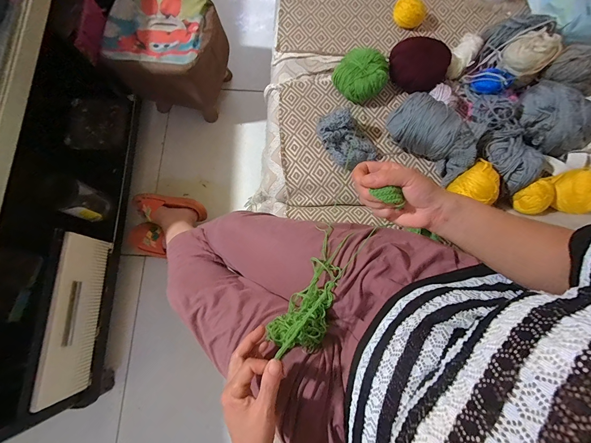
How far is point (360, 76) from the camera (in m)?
0.50
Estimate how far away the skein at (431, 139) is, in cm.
49.4
